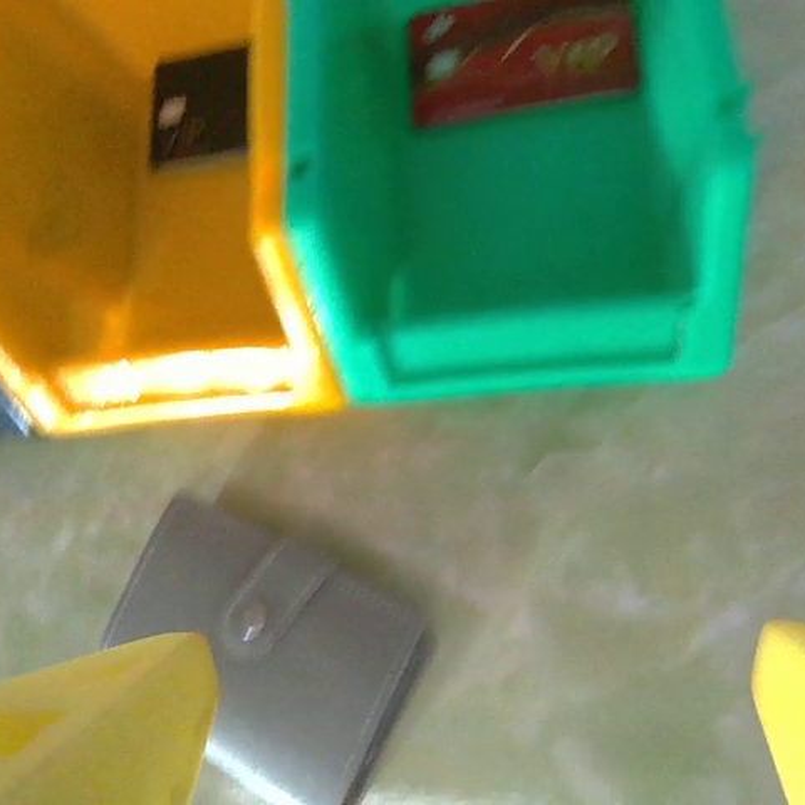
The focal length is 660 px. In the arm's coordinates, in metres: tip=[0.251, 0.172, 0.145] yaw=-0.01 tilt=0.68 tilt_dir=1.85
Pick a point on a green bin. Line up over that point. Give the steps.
Green bin: pixel (519, 336)
Going straight down, the gripper lands at: (573, 591)
Error right in the image: about -0.009 m
Error up in the image: about 0.078 m
Image right, in the arm's axes = (cos(yaw), sin(yaw)) = (cos(-0.01), sin(-0.01)) = (1.000, -0.010)
Image up, in the arm's axes = (-sin(yaw), cos(yaw)) = (0.010, 1.000)
Move = error right * image right + error up * image up = -0.009 * (1.000, -0.010) + 0.078 * (0.010, 1.000) = (-0.008, 0.078) m
Target = tip + move = (0.251, 0.172) + (-0.008, 0.078) = (0.243, 0.250) m
Distance to move = sqrt((-0.008)^2 + 0.078^2) = 0.078 m
Lined up to begin with (within 0.02 m)? 0.078 >= 0.02, so no
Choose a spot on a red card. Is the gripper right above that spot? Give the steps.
Red card: pixel (522, 54)
Going straight down, the gripper lands at: (573, 591)
Error right in the image: about -0.008 m
Error up in the image: about 0.204 m
Image right, in the arm's axes = (cos(yaw), sin(yaw)) = (cos(-0.01), sin(-0.01)) = (1.000, -0.010)
Image up, in the arm's axes = (-sin(yaw), cos(yaw)) = (0.010, 1.000)
Move = error right * image right + error up * image up = -0.008 * (1.000, -0.010) + 0.204 * (0.010, 1.000) = (-0.006, 0.204) m
Target = tip + move = (0.251, 0.172) + (-0.006, 0.204) = (0.245, 0.376) m
Distance to move = sqrt((-0.006)^2 + 0.204^2) = 0.204 m
Lined up (within 0.02 m)? 0.204 >= 0.02, so no
